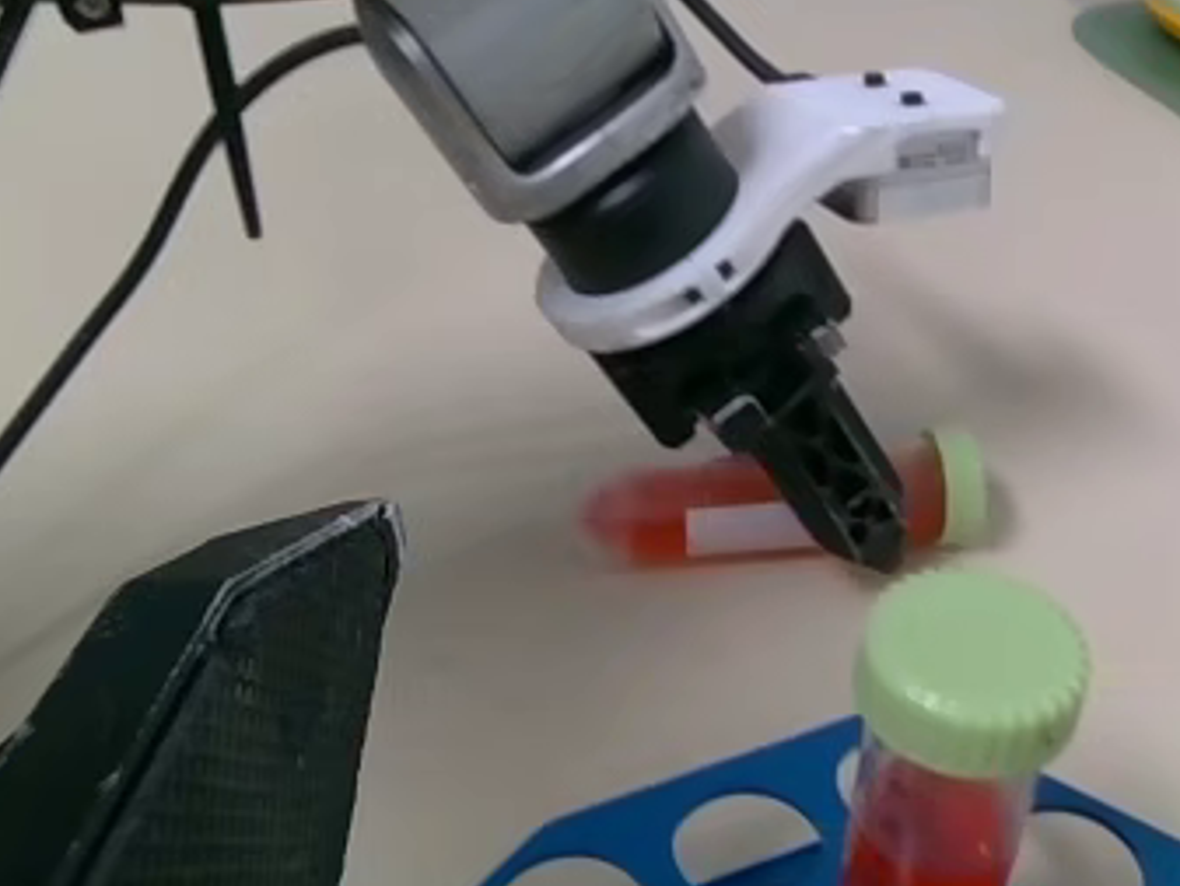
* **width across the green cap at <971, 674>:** 3.0 centimetres
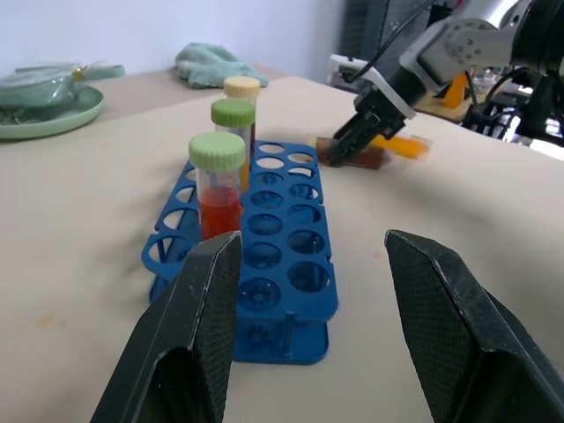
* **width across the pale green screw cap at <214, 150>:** 3.3 centimetres
